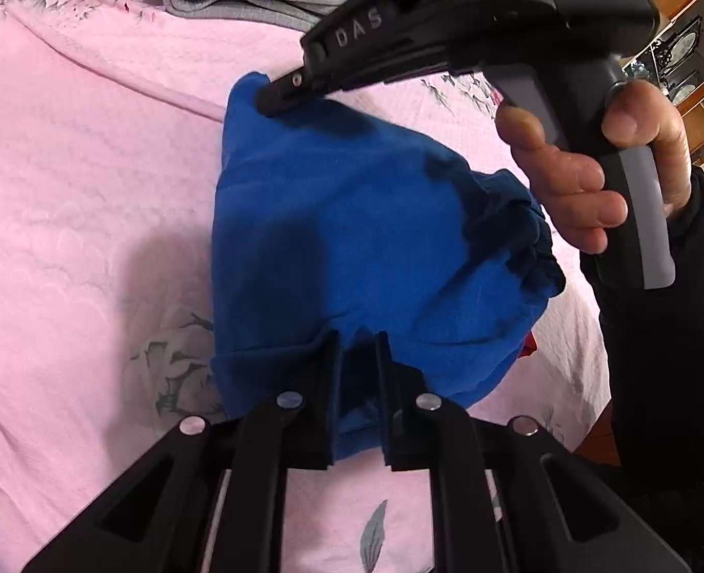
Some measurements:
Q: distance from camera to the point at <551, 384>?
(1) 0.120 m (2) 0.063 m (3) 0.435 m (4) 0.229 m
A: (4) 0.229 m
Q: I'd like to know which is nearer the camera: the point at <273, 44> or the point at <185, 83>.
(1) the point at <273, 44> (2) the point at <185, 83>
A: (2) the point at <185, 83>
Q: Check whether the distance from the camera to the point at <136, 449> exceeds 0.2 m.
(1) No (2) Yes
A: (1) No
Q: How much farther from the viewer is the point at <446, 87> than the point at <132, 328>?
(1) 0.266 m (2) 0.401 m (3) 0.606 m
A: (1) 0.266 m
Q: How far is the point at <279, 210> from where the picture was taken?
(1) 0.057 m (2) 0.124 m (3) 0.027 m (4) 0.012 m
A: (2) 0.124 m
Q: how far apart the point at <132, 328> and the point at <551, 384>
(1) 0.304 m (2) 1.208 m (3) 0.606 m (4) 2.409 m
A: (1) 0.304 m
